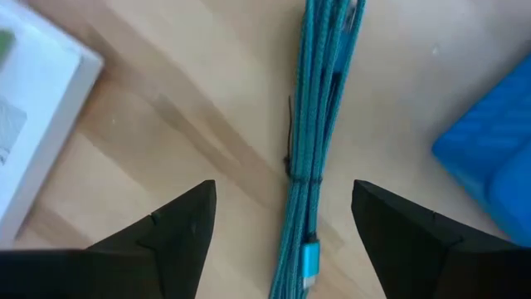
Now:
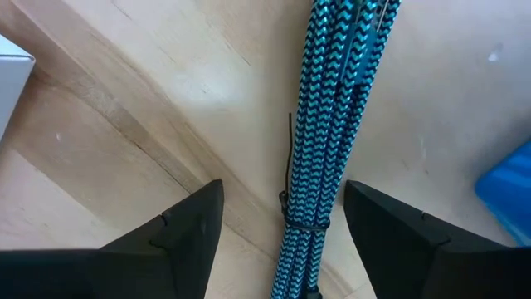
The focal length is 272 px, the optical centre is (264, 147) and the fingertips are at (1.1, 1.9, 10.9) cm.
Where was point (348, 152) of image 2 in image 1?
[333, 124]
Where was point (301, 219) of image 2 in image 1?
[300, 177]
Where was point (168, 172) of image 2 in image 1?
[196, 147]
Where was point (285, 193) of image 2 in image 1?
[287, 157]
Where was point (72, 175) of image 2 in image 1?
[123, 151]
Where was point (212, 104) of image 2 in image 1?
[231, 92]
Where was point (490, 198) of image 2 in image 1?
[444, 157]
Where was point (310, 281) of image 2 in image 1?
[310, 227]
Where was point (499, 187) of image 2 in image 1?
[450, 148]
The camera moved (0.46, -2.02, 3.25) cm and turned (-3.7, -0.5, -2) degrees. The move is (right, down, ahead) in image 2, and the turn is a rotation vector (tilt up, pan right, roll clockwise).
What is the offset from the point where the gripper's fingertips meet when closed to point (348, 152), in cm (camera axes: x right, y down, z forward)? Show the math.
In image 1: (333, 124)
Lens distortion: small
With the camera's turn undone = (333, 124) rotated by (3.7, 0.5, 2) degrees = (337, 109)
Disparity in y = 109 - 152 = -43 px
Pixels from centre = 109 - 147 = -38 px
Depth = (focal length × move down - pixels from centre × move ahead) / disparity = (272 × (-2.02) - (-38) × 3.25) / (-43) = (-549.44 - (-123.5)) / (-43) = -425.94 / (-43) = 9.9 cm
Right of the camera = (x - centre x) × depth / focal length = (348 - 264) × 9.9 / 272 = 3.1 cm
Down from the camera = (y - centre y) × depth / focal length = (152 - 147) × 9.9 / 272 = 0.2 cm
Offset = (right, down, depth) - fingertips = (3.1, 0.2, 9.9) - (1.1, 1.9, 10.9) = (2.0, -1.7, -1.0) cm
Is that point where the fingertips would close? no
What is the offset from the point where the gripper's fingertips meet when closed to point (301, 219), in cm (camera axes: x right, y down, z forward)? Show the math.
In image 1: (300, 177)
Lens distortion: small
With the camera's turn undone = (300, 177) rotated by (3.7, 0.5, 2) degrees = (301, 161)
Disparity in y = 161 - 219 = -58 px
Pixels from centre = 161 - 147 = 14 px
Depth = (focal length × move down - pixels from centre × move ahead) / disparity = (272 × (-2.02) - 14 × 3.25) / (-58) = (-549.44 - 45.5) / (-58) = -594.94 / (-58) = 10.3 cm
Right of the camera = (x - centre x) × depth / focal length = (301 - 264) × 10.3 / 272 = 1.4 cm
Down from the camera = (y - centre y) × depth / focal length = (219 - 147) × 10.3 / 272 = 2.7 cm
Offset = (right, down, depth) - fingertips = (1.4, 2.7, 10.3) - (1.1, 1.9, 10.9) = (0.3, 0.8, -0.6) cm
Is that point where the fingertips would close? yes
